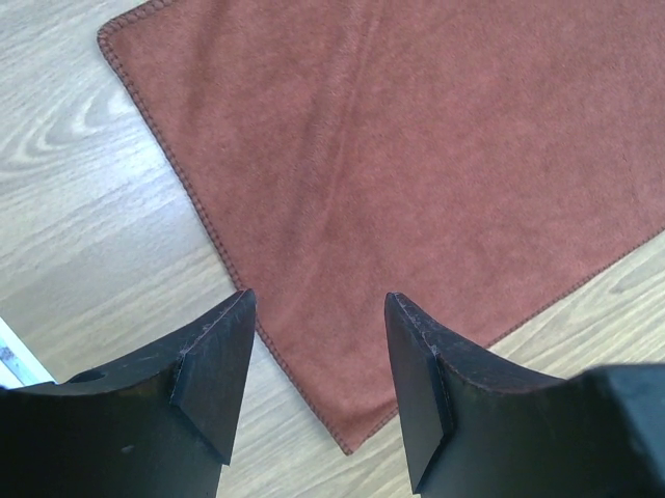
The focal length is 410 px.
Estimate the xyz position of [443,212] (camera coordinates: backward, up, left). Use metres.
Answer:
(-0.271, 0.028, -0.072)

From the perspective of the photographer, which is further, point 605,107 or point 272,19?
point 605,107

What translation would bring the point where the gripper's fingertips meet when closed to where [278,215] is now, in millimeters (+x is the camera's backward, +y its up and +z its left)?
(-97, 40, 28)

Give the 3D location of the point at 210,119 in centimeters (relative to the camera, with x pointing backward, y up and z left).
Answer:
(-22.8, 7.6, 7.0)

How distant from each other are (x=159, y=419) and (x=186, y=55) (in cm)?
20.7

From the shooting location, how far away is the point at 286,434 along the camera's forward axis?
0.280 metres

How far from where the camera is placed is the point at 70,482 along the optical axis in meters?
0.054

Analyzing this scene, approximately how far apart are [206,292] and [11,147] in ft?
0.411

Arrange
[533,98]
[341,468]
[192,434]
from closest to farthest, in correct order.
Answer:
[192,434] < [533,98] < [341,468]

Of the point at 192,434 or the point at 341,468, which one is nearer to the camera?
the point at 192,434

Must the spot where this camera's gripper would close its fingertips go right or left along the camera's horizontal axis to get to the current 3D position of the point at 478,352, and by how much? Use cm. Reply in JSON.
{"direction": "right", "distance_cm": 3.7}

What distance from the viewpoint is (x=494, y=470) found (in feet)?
0.194

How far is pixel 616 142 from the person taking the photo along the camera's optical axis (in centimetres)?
29.1

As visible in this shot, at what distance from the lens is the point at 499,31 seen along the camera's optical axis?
255mm

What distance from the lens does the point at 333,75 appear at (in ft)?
0.779

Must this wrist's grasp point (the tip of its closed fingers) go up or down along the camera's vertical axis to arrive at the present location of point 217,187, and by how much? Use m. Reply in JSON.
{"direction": "up", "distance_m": 0.056}

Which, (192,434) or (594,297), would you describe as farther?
(594,297)

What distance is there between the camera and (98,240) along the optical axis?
8.98 inches

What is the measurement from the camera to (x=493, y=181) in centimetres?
27.4

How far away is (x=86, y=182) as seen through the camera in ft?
0.725

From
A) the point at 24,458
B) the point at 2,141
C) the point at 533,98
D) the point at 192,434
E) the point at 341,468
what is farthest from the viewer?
the point at 341,468

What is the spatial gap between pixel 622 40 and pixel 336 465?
359mm

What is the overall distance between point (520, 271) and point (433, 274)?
0.069 metres

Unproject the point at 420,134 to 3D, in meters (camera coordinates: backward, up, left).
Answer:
(-0.256, 0.076, -0.054)

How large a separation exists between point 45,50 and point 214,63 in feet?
0.272

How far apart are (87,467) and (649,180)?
37.9 cm

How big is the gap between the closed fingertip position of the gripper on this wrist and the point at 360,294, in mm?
122
